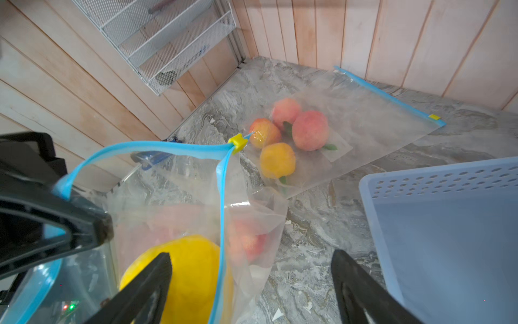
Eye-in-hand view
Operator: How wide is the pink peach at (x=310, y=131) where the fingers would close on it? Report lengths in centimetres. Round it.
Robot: Roughly 7 cm.
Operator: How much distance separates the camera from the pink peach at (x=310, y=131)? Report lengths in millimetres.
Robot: Roughly 365 mm.
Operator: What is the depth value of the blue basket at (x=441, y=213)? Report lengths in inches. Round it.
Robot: Depth: 11 in.
